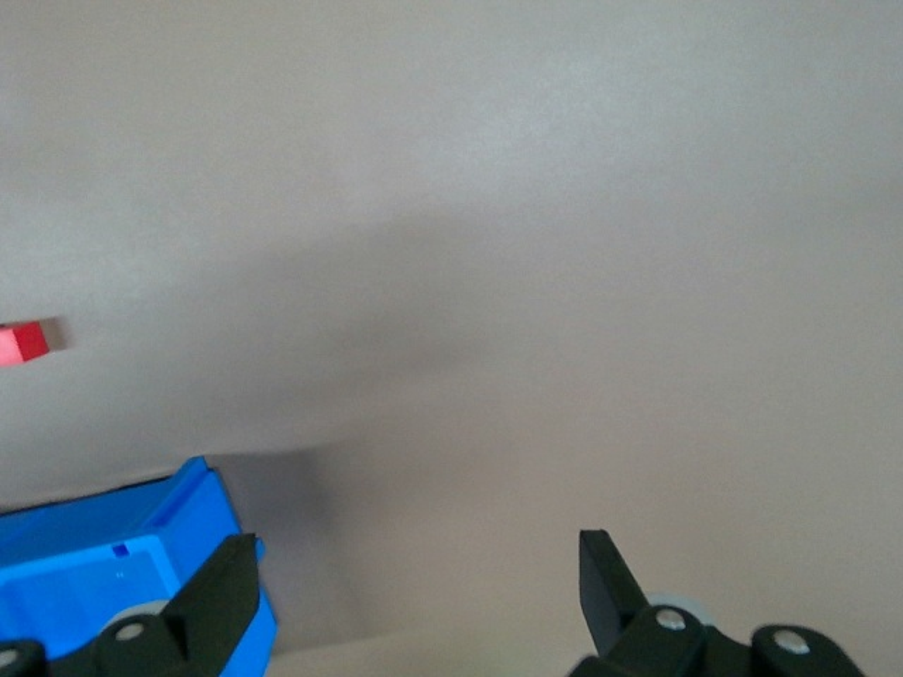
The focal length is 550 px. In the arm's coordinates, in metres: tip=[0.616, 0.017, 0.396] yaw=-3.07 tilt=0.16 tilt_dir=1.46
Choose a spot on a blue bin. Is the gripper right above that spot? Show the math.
Blue bin: at (82, 560)
Going straight down, the gripper lands at: (451, 292)
Offset right in the picture ~ -0.311 m
Offset up in the picture ~ -0.200 m
Picture right, in the arm's axes = (cos(yaw), sin(yaw)) = (cos(-3.07), sin(-3.07)) = (-0.997, -0.072)
Picture up, in the arm's axes = (-sin(yaw), cos(yaw)) = (0.072, -0.997)
Move = offset right * picture right + offset up * picture up = -0.311 * (-0.997, -0.072) + (-0.200) * (0.072, -0.997) = (0.296, 0.222) m
New position = tip + move = (0.616, 0.017) + (0.296, 0.222) = (0.912, 0.239) m
Distance to move = sqrt(0.296**2 + 0.222**2) = 0.370 m
Lined up (within 0.02 m)? 0.370 >= 0.02, so no
